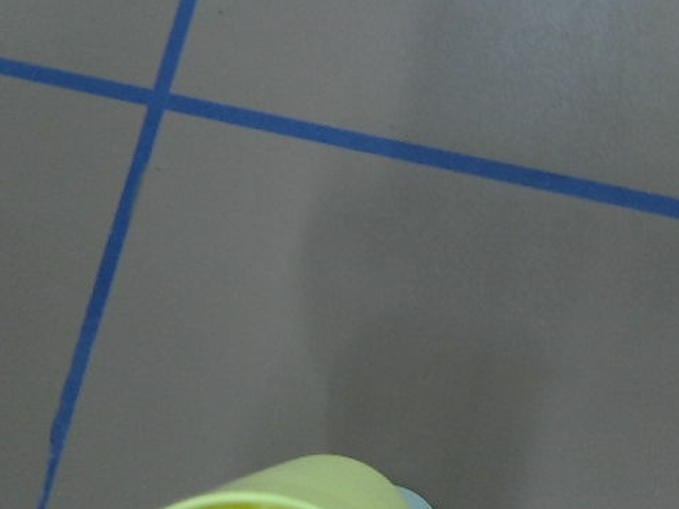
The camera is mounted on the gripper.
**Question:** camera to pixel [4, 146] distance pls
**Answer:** 37.9 cm.

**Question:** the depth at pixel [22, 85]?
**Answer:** 38.1 cm.

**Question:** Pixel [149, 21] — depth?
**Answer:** 37.2 cm.

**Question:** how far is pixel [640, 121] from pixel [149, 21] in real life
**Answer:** 27.4 cm.

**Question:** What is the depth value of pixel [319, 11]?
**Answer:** 35.6 cm.

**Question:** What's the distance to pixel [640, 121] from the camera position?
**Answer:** 32.1 cm.

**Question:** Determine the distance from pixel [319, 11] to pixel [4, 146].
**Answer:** 19.6 cm.

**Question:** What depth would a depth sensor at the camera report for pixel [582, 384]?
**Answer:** 31.4 cm.

